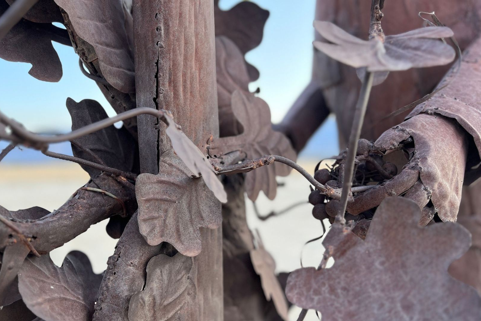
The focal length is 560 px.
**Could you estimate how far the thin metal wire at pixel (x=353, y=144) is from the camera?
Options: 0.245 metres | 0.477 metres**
0.477 metres

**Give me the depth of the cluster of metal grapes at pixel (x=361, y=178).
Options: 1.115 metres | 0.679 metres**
0.679 metres

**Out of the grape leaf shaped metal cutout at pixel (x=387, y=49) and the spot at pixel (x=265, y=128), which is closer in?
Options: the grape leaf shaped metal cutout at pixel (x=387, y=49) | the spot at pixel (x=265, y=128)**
the grape leaf shaped metal cutout at pixel (x=387, y=49)

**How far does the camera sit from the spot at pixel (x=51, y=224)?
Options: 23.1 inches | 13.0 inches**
23.1 inches

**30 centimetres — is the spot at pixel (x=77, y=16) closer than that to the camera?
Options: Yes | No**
No

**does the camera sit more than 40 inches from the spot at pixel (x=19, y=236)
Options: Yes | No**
No

